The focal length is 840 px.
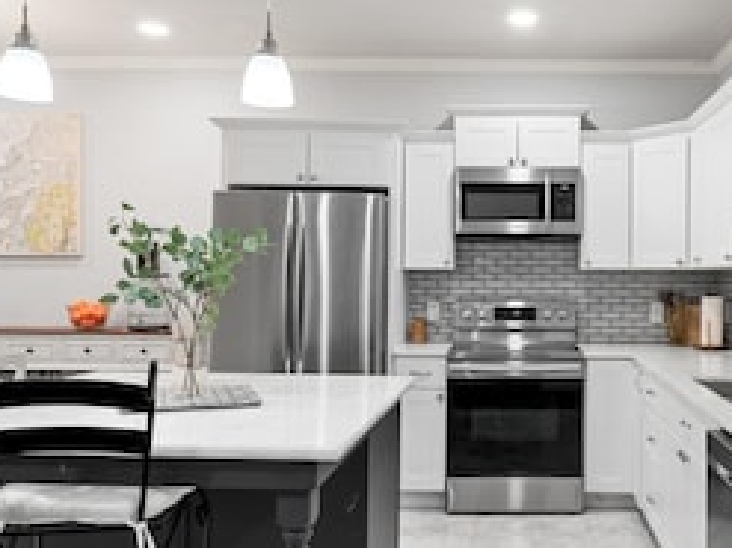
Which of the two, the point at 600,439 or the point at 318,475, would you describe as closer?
the point at 318,475

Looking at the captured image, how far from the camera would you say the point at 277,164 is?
5.11 meters

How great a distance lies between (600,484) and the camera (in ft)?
15.2

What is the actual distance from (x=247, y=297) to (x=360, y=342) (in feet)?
2.15

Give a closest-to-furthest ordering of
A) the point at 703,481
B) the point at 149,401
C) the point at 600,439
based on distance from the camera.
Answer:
the point at 149,401, the point at 703,481, the point at 600,439

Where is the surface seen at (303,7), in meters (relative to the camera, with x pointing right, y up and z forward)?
(-0.29, 1.40, 4.57)

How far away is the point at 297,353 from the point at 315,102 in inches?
70.6

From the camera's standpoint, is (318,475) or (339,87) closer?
(318,475)

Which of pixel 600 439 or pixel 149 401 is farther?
pixel 600 439

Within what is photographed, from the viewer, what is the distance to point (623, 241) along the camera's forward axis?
490 centimetres

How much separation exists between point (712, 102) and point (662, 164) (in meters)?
0.72

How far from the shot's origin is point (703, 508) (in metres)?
2.78

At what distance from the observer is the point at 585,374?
461cm

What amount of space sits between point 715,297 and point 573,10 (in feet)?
6.16

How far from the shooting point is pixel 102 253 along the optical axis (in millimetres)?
6020

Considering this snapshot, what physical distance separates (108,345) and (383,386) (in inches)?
112

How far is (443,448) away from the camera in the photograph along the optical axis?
4.84m

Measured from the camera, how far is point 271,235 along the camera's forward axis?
15.7 ft

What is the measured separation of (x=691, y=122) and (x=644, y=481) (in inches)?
77.6

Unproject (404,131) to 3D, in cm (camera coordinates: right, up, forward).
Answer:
(27, 85, 512)

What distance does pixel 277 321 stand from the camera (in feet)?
15.7

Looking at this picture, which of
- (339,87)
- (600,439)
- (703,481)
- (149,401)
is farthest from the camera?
(339,87)

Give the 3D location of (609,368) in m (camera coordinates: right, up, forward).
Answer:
(1.40, -0.54, 4.65)
